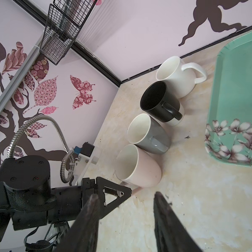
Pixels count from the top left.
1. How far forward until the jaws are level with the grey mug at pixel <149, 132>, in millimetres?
Roughly 214 mm.
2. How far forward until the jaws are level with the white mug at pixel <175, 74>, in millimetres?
Roughly 324 mm.
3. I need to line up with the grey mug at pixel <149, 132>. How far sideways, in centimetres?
Probably 5.9 cm right.
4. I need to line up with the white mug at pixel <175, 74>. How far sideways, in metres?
0.139 m right, roughly.
